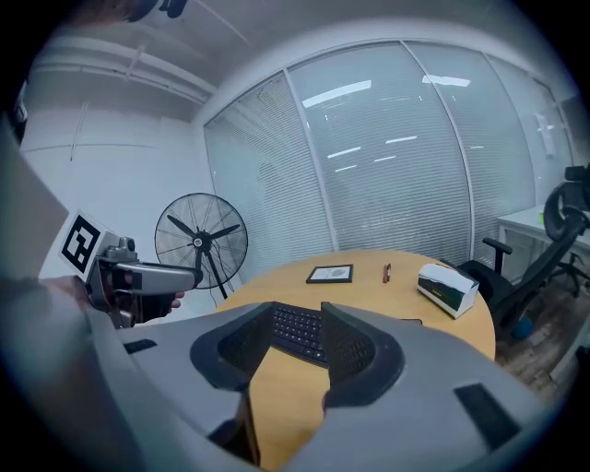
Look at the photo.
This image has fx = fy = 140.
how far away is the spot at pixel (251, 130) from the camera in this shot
Around 0.991 meters
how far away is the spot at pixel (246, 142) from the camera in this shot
Around 1.031 meters
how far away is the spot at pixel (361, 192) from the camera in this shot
Around 0.838 meters
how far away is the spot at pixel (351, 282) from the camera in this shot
Around 0.510 meters
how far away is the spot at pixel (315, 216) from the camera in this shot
Around 0.994 meters
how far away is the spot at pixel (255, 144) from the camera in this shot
Around 1.010 meters
